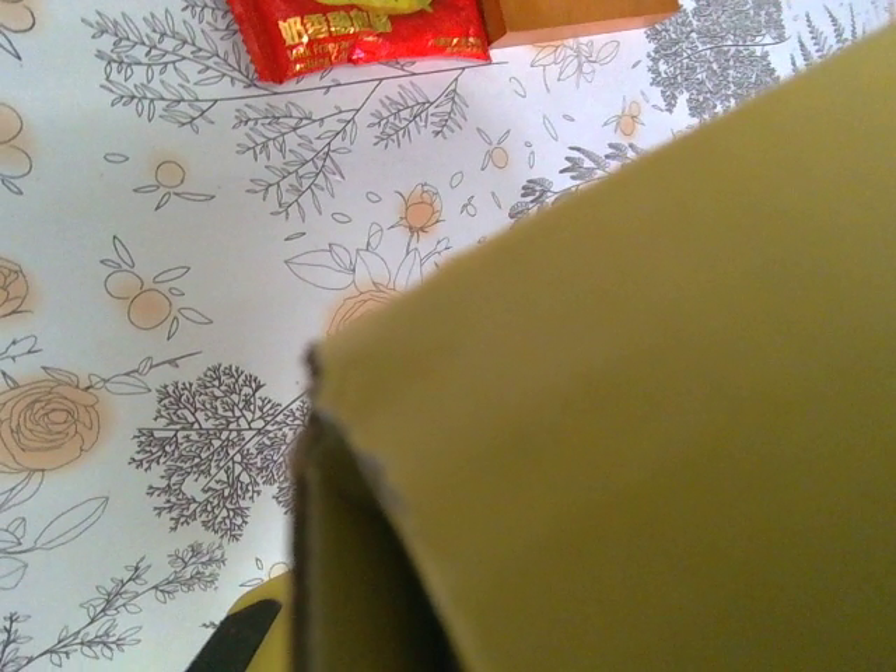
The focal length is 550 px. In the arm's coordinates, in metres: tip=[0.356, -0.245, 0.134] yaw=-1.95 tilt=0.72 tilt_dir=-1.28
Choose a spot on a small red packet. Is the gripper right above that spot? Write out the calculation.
Small red packet: pixel (294, 38)
Where the gripper would land: (271, 430)
Offset right in the picture ≈ 0.005 m
Offset up in the picture ≈ 0.129 m
Picture right, in the arm's axes = (cos(yaw), sin(yaw)) = (cos(-1.95), sin(-1.95)) = (-0.370, -0.929)
Picture up, in the arm's axes = (-sin(yaw), cos(yaw)) = (0.929, -0.370)
Move = offset right × picture right + offset up × picture up = 0.005 × (-0.370, -0.929) + 0.129 × (0.929, -0.370) = (0.118, -0.052) m
New position = tip + move = (0.356, -0.245) + (0.118, -0.052) = (0.474, -0.297) m
Distance to move = √(0.118² + (-0.052)²) = 0.129 m
Lined up (within 0.02 m)? 0.129 ≥ 0.02, so no
